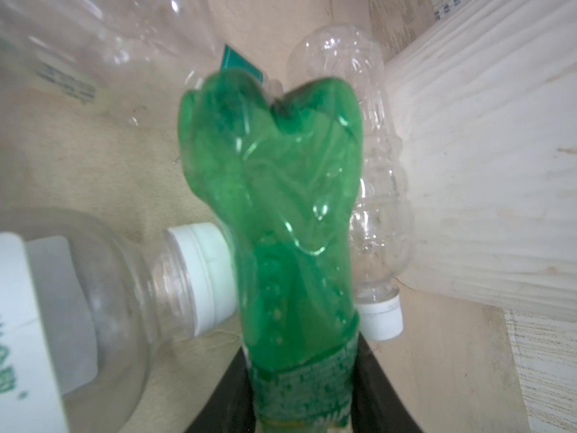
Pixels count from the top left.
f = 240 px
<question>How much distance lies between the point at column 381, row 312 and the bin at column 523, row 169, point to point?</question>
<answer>About 3.7 inches apart.</answer>
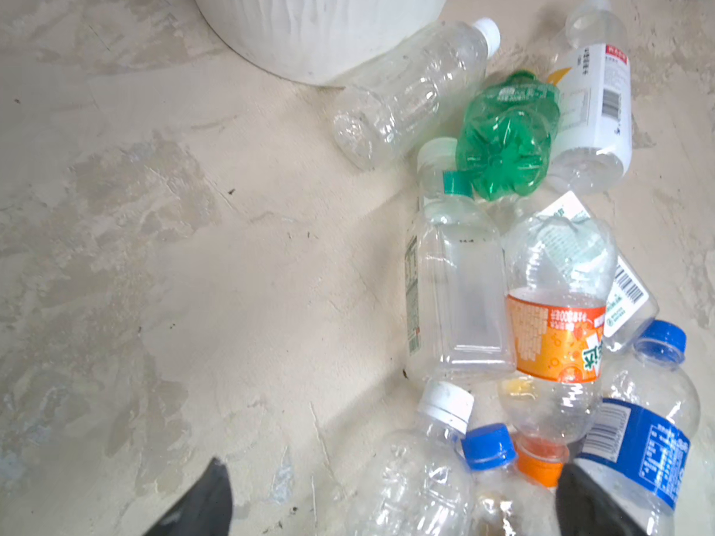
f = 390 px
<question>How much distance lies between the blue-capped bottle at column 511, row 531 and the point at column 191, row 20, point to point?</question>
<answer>About 16.0 inches apart.</answer>
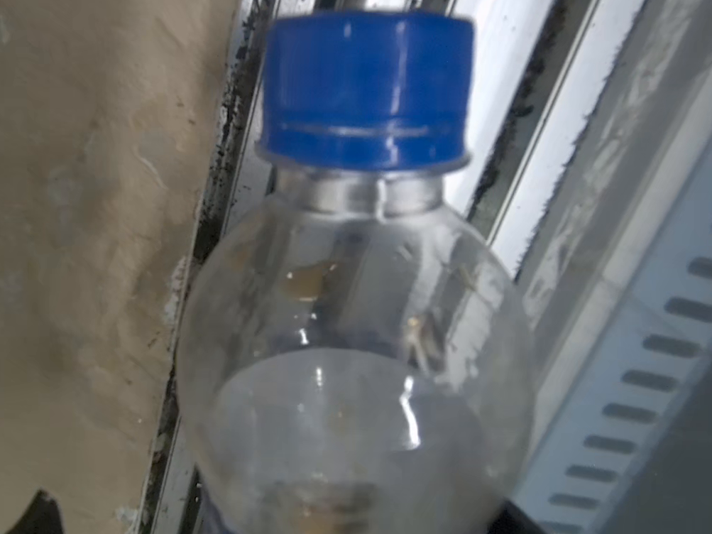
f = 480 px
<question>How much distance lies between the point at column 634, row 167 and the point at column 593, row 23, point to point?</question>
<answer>About 1.3 inches apart.</answer>
